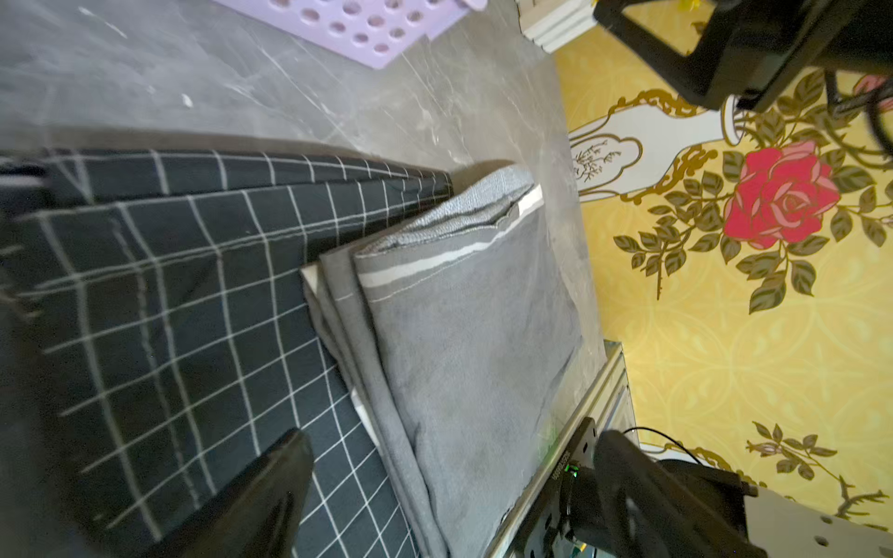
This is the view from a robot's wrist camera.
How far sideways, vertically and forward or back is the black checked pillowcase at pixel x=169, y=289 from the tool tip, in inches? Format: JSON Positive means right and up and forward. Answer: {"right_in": -3.6, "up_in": 1.5, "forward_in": 1.0}
